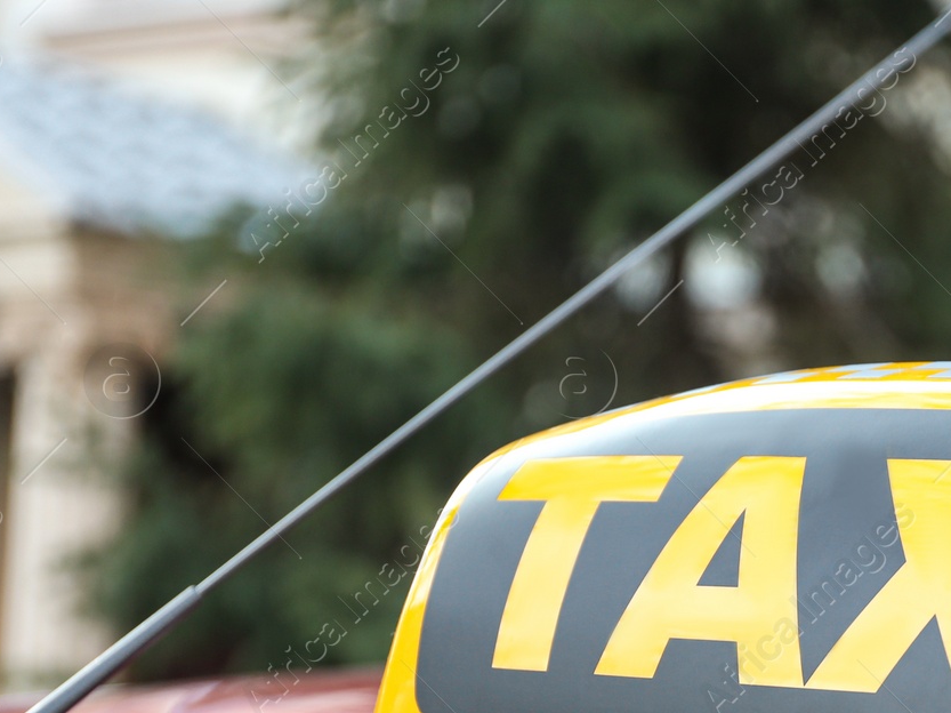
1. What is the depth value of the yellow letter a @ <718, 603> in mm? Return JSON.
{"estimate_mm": 819}
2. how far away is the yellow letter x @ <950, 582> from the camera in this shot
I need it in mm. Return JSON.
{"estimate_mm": 794}
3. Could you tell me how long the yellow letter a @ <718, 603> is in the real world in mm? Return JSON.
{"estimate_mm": 87}
